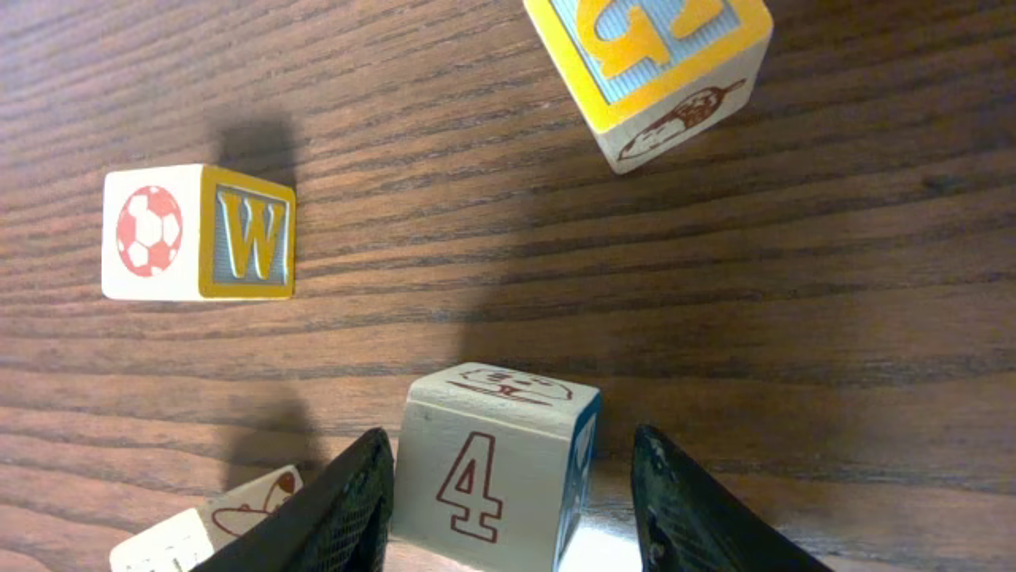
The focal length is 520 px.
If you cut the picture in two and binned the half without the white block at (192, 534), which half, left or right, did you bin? right
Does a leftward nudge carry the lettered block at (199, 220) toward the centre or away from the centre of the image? away from the centre
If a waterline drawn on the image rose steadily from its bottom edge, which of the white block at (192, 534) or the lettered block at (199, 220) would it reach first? the white block
